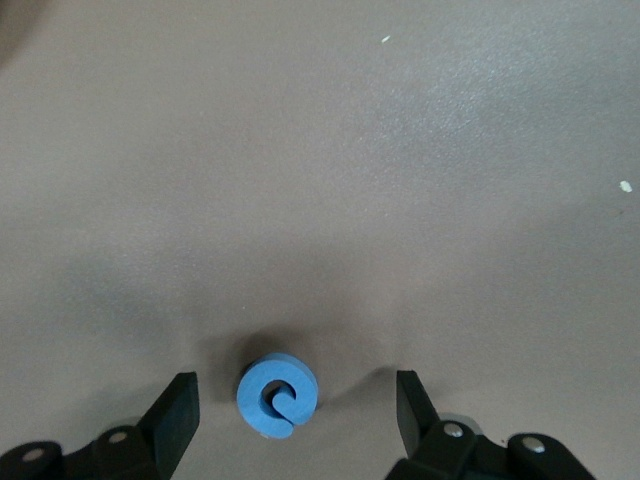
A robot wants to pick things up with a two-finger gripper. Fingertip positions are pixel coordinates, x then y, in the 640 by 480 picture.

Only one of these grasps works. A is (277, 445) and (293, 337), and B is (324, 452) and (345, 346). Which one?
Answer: A

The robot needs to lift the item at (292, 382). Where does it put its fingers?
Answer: [[216, 372], [341, 409]]

